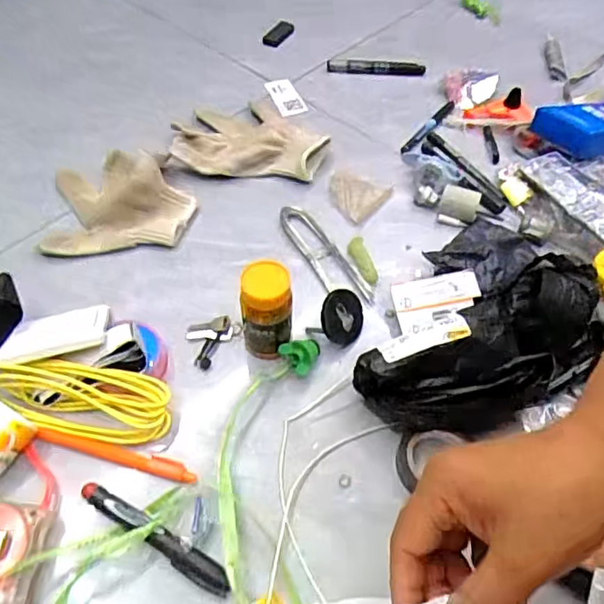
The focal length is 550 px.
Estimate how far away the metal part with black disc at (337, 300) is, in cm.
55.2
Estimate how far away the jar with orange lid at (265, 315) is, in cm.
47.5
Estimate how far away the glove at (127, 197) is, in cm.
59.6
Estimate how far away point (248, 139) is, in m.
0.659
